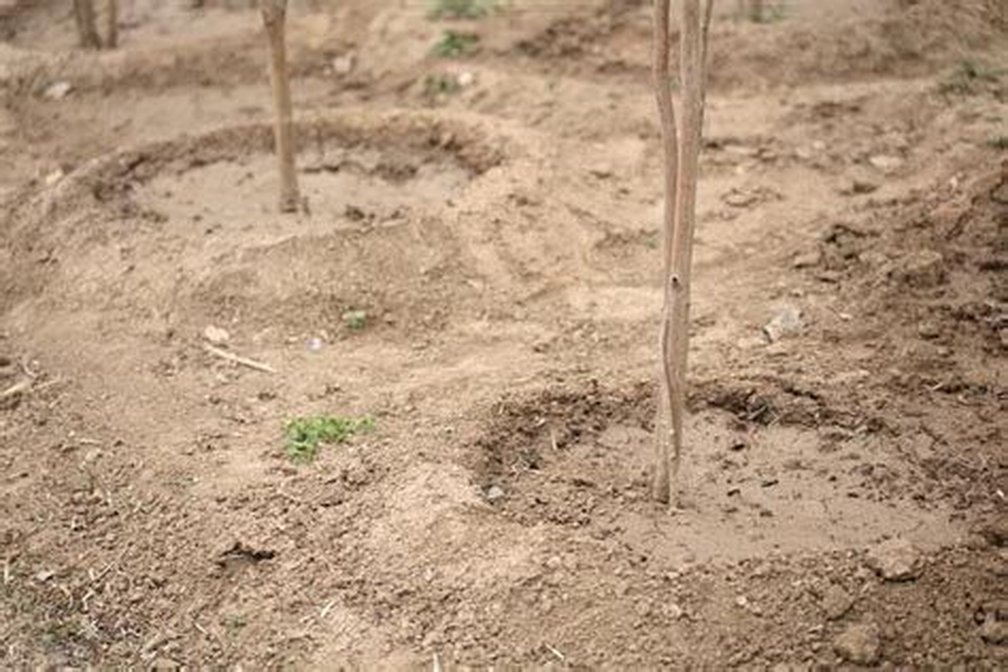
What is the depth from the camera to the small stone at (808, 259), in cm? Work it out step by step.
Edges: (791, 263), (821, 256)
True span parallel to the image plane ≈ 14.4 cm
Span in pixels = √((821 − 791)² + (263 − 256)²) = 31 px
Focal length ≈ 1220 px
Distance = focal length × true span ÷ span in pixels = 1220 × 14.4 ÷ 31 = 566.7 cm
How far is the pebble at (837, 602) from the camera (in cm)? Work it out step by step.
Edges: (836, 584), (836, 619)
True span parallel to the image plane ≈ 10.3 cm
Span in pixels = 619 − 584 = 35 px
Distance = focal length × true span ÷ span in pixels = 1220 × 10.3 ÷ 35 = 359.0 cm
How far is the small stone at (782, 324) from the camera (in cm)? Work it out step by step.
Edges: (764, 336), (801, 311)
True span parallel to the image plane ≈ 19.3 cm
Span in pixels = √((801 − 764)² + (336 − 311)²) = 45 px
Distance = focal length × true span ÷ span in pixels = 1220 × 19.3 ÷ 45 = 523.2 cm
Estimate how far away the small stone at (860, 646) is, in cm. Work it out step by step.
Edges: (833, 643), (881, 643)
True span parallel to the image plane ≈ 13.5 cm
Span in pixels = 881 − 833 = 48 px
Distance = focal length × true span ÷ span in pixels = 1220 × 13.5 ÷ 48 = 343.1 cm
